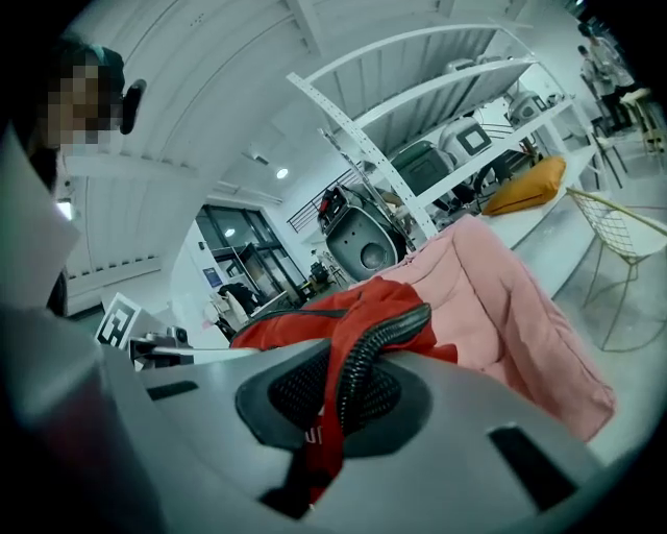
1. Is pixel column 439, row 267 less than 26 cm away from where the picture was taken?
No.
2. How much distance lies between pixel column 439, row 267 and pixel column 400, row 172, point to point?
Approx. 0.502 m.
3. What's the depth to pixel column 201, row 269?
Approx. 2.745 m.
